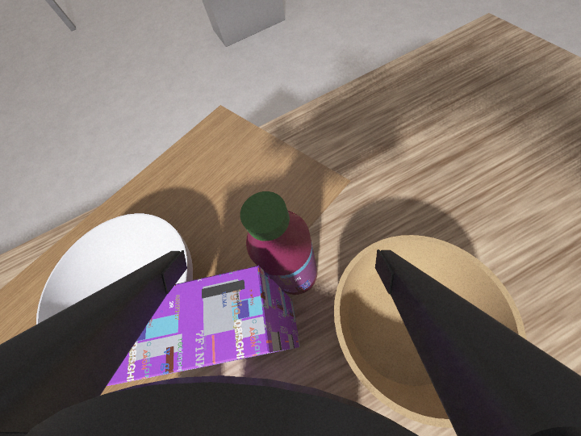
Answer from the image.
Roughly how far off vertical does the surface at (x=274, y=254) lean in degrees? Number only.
23
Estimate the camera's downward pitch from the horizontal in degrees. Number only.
62
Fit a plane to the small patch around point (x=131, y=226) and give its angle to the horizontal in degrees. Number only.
68
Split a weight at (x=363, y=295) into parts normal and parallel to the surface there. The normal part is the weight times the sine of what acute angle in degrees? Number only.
90
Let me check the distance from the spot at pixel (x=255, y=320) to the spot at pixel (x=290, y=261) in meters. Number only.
0.054
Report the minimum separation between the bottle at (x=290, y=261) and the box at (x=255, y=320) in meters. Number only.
0.006
